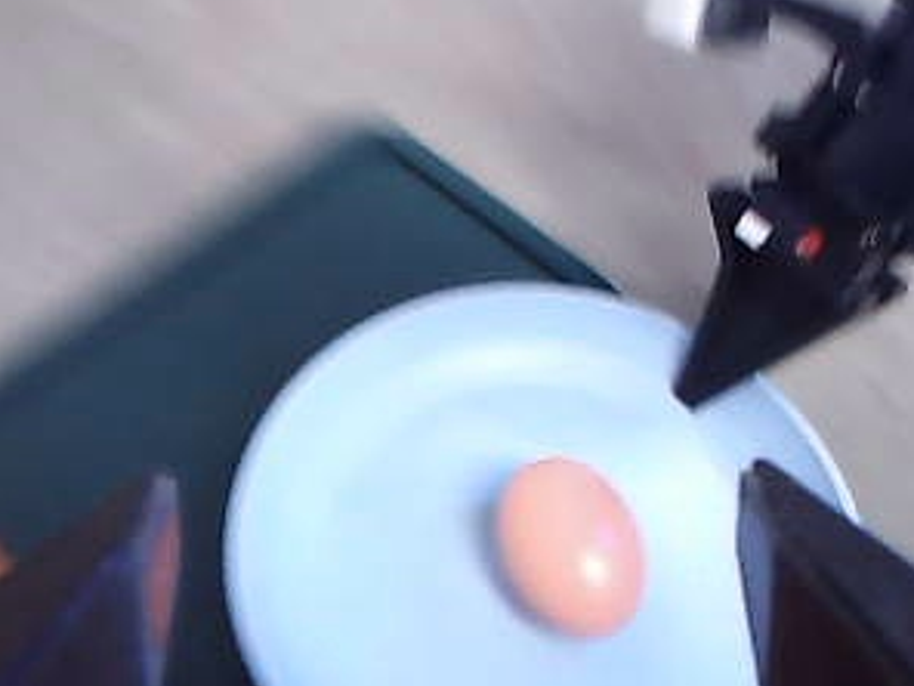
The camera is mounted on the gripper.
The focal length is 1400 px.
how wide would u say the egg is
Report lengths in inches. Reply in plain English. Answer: I'd put it at 1.9 inches.
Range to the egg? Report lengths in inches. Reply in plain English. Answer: Maybe 18.5 inches.
